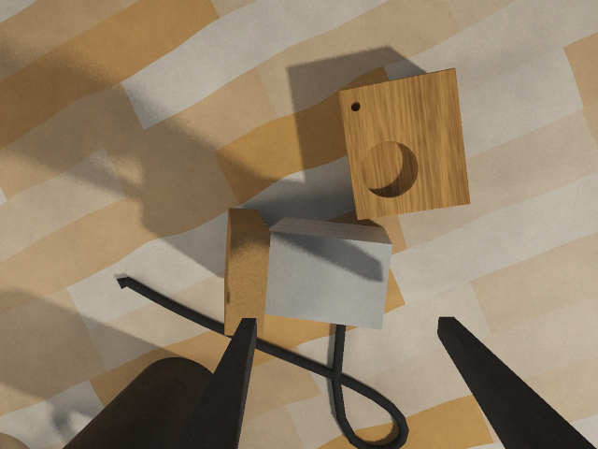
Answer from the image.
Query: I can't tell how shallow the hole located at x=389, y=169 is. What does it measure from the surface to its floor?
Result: 0.008 meters
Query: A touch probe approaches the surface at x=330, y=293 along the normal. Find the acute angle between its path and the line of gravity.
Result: 0 degrees
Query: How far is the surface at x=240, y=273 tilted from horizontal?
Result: 18 degrees
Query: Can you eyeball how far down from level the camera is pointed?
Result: 79 degrees
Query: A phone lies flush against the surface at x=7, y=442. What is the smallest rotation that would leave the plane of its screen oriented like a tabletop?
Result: 90 degrees
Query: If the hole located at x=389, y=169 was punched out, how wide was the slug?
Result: 0.029 meters
